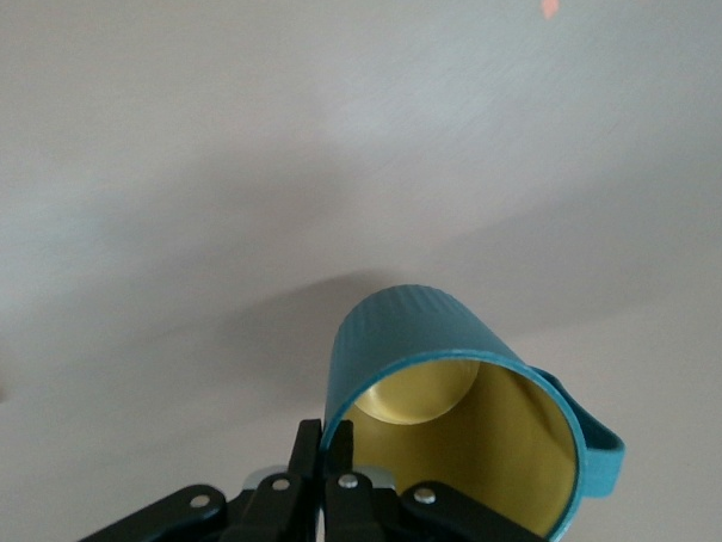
If I'm looking through this camera, how far away is the scale at (32, 79)? Report lengths in cm. Answer in a sentence.
I don't see a scale.
Find the depth of the spot at pixel (13, 513). Report lengths in cm. Answer in a sentence.
The spot at pixel (13, 513) sits about 34.1 centimeters away.
Need to know the nearer one: the cup at (449, 400) or the spot at pixel (272, 294). Tell me briefly.
Closer: the cup at (449, 400)
In this image, which is closer: the spot at pixel (446, 91) or the spot at pixel (229, 437)? Answer in a sentence.
The spot at pixel (446, 91) is the nearer one.
